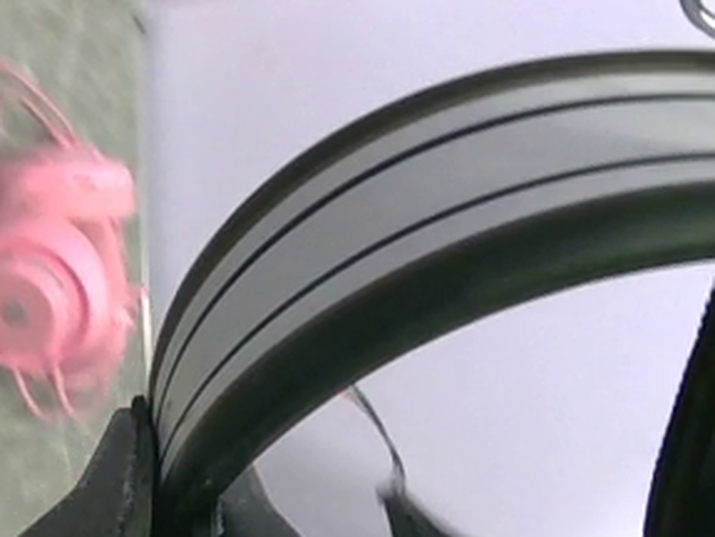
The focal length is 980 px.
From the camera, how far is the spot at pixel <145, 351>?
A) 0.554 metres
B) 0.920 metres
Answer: B
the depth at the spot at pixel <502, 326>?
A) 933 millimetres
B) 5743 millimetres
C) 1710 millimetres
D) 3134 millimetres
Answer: A
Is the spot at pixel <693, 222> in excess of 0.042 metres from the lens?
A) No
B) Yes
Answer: B
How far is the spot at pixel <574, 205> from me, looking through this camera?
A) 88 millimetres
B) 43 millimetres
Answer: A
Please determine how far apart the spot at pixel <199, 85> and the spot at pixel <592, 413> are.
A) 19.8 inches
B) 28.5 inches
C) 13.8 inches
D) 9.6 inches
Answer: A
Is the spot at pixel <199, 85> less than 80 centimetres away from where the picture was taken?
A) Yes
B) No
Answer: B
